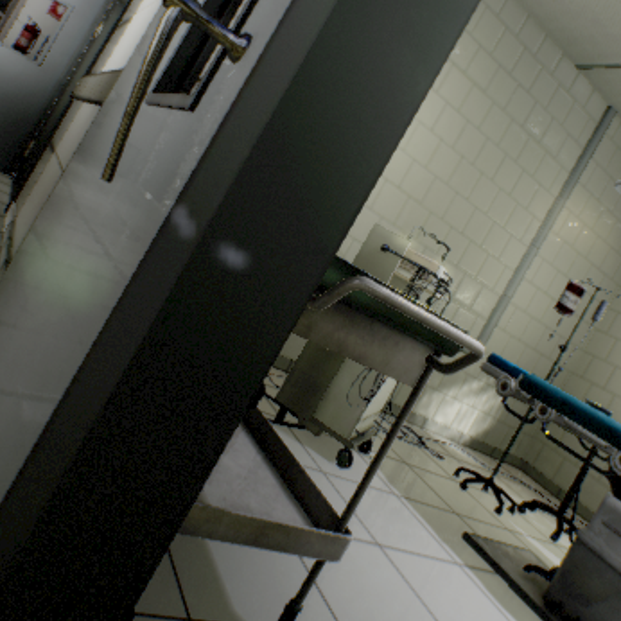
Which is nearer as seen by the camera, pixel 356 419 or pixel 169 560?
pixel 169 560

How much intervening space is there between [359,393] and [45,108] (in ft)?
15.1

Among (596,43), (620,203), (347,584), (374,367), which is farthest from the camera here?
(620,203)

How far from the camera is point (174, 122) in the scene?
105 cm

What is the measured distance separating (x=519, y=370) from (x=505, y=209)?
85.0 inches

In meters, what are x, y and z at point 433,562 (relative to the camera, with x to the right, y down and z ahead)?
(0.52, 1.03, 2.51)

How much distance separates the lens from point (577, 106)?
4683 mm

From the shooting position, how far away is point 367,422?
10.6 ft

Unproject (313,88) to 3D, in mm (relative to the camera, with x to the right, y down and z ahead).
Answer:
(5, -353, 872)

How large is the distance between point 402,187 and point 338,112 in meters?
3.43

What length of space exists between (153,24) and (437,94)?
2.67 m

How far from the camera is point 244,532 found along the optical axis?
1.32 meters

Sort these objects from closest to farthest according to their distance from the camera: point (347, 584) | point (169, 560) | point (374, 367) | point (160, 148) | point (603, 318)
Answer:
point (160, 148) → point (374, 367) → point (169, 560) → point (347, 584) → point (603, 318)

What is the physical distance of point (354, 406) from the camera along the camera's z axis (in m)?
2.96

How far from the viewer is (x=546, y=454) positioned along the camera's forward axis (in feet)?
18.8

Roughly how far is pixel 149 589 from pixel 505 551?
2.17 meters

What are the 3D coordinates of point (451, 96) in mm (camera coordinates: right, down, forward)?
(1064, -1628, 4122)

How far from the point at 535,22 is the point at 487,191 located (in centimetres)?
136

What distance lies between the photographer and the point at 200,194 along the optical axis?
2.78 feet

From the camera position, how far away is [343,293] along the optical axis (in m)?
1.11

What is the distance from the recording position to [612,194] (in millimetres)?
5232

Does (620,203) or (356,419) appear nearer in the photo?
(356,419)

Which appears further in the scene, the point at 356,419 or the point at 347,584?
the point at 356,419
